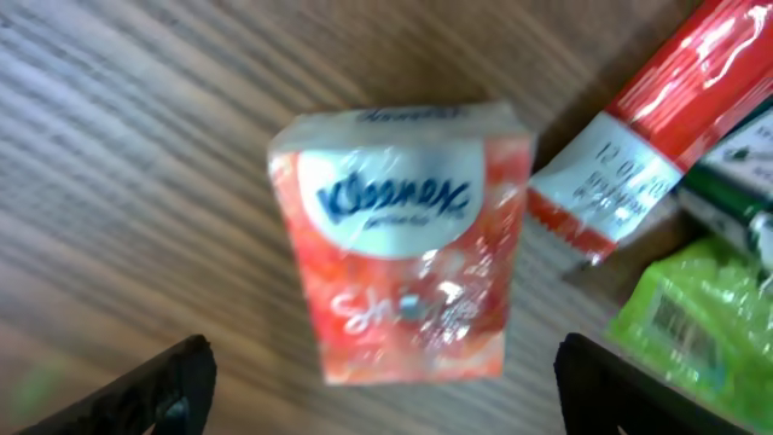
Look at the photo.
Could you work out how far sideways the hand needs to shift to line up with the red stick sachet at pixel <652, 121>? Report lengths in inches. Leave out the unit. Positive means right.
+2.5

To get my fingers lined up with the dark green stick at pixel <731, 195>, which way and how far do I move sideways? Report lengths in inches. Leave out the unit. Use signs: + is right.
+3.3

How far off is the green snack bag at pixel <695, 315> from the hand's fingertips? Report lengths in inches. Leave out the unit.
3.9

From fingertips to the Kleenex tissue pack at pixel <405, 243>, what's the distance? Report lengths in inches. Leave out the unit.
1.2

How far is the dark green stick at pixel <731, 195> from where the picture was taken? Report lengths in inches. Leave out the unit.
3.6

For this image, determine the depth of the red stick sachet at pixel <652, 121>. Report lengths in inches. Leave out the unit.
3.6

